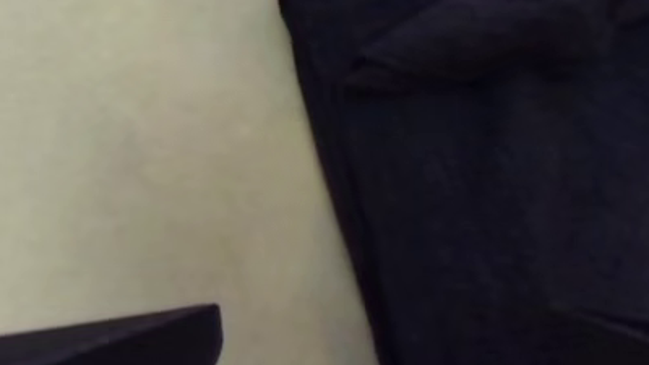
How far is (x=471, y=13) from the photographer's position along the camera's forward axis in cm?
15.4

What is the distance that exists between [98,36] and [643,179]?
182 millimetres

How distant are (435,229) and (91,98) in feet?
0.363

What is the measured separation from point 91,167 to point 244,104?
1.97 inches

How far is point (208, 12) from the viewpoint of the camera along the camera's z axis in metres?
0.171

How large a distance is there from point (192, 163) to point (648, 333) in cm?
12.7

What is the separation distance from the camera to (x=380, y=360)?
15.2 cm

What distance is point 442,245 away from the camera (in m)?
0.152

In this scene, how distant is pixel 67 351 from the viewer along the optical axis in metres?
0.064

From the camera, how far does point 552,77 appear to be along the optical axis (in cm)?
15.9

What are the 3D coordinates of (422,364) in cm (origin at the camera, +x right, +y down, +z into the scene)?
(2.7, 5.1, 14.9)

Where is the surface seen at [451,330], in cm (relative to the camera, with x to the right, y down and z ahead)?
(3.5, 4.2, 15.0)

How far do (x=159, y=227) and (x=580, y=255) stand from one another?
0.121m

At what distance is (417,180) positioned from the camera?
0.156 meters

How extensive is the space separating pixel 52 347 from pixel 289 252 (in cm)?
9.6

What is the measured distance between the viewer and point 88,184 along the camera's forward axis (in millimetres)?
157

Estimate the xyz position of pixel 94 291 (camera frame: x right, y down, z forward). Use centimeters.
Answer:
(-6.7, 3.1, 15.1)

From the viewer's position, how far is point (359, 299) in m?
0.156
